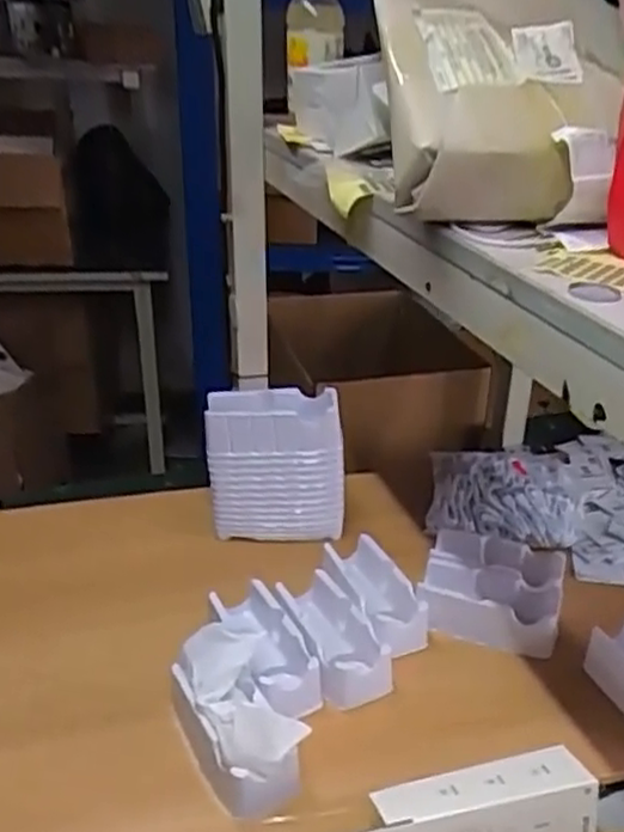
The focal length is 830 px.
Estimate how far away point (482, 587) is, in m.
0.980
